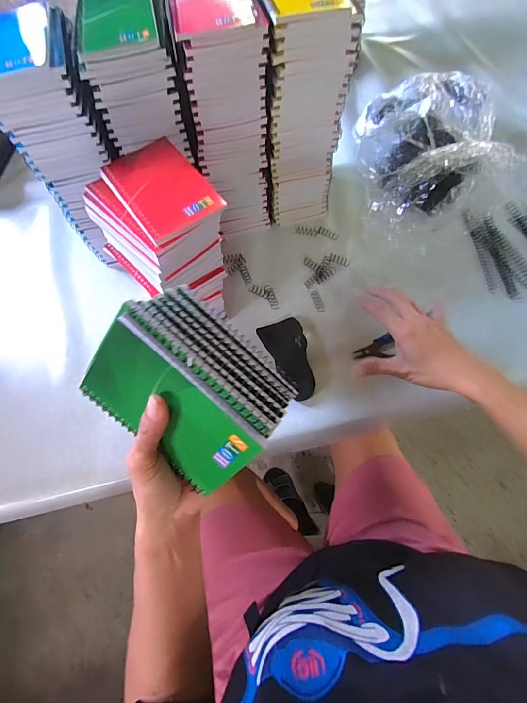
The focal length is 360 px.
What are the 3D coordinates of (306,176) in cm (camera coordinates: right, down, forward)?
(6.4, -25.9, 53.9)

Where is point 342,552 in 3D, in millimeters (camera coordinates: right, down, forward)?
(97, 248, 451)

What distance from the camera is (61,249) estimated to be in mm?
597

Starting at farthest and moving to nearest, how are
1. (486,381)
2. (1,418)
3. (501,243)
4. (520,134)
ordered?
(520,134), (501,243), (1,418), (486,381)

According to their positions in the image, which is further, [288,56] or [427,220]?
[427,220]

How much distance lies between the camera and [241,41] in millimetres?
370

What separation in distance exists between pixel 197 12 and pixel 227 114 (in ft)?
0.304

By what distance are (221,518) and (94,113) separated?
0.577 metres

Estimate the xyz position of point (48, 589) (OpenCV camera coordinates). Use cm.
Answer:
(-61.8, 68.3, 104.0)

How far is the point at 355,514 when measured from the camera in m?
0.560

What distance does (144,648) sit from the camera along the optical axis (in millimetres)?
296

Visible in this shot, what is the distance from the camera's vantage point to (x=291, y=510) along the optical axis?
35.18 inches

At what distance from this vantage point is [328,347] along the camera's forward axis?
0.504 meters

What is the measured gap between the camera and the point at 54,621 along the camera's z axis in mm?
1022

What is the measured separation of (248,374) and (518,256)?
0.503 m

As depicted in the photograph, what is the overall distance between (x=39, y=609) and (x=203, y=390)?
1.188 metres

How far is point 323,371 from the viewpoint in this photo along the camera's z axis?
48.9 centimetres

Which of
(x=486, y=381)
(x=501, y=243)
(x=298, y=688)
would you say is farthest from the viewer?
(x=501, y=243)

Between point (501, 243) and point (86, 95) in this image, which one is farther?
point (501, 243)

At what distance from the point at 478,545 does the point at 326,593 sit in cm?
103.8

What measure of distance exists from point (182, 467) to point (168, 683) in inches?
6.83

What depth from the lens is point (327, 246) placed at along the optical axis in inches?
23.16

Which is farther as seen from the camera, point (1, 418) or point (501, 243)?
point (501, 243)
